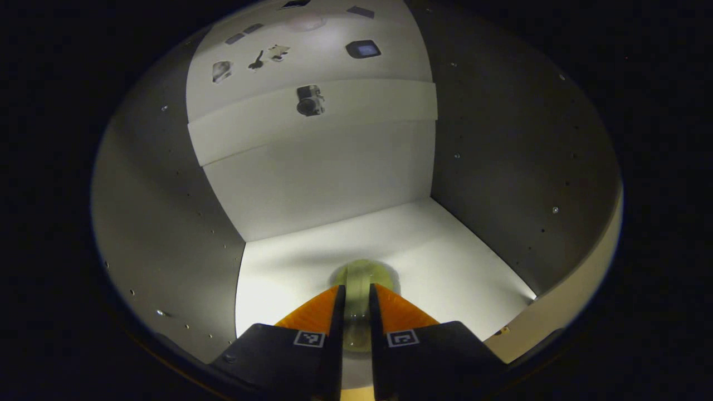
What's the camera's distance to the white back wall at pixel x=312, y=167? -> Approx. 9.5 in
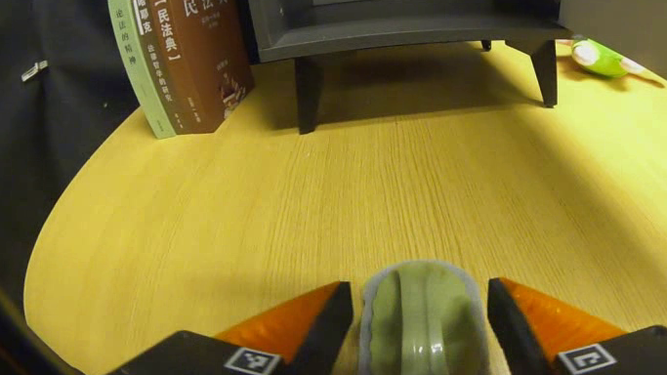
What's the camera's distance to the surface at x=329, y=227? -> Approx. 11.0 in
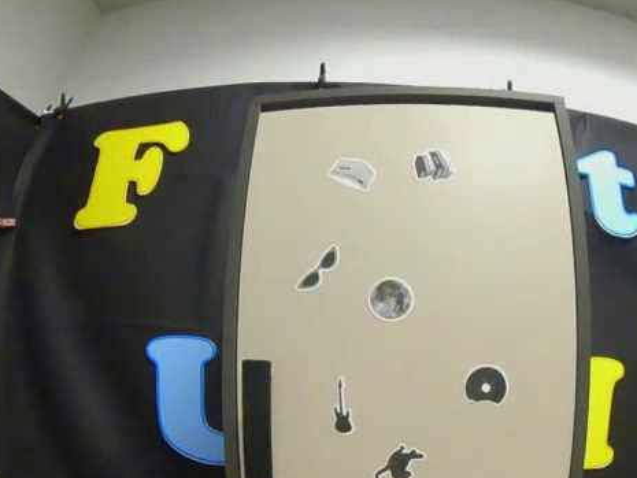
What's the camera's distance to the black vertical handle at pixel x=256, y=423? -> Approx. 15.7 in
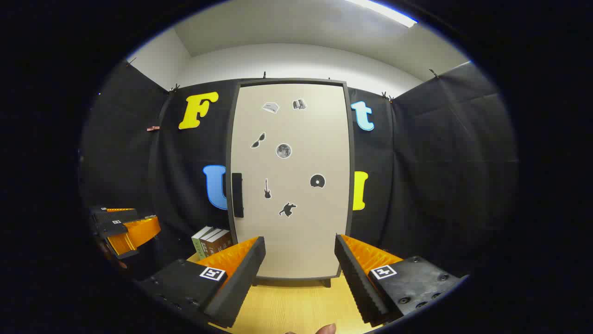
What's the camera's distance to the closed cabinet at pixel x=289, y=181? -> Approx. 16.2 in
